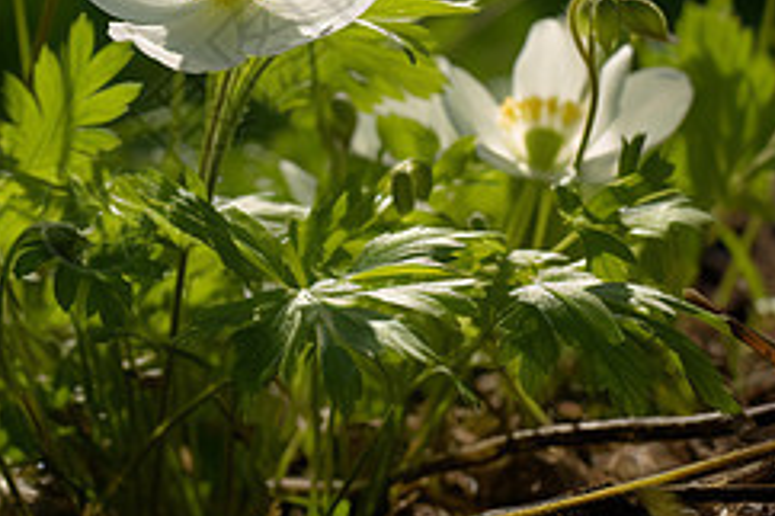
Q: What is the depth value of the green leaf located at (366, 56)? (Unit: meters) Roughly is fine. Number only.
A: 0.40
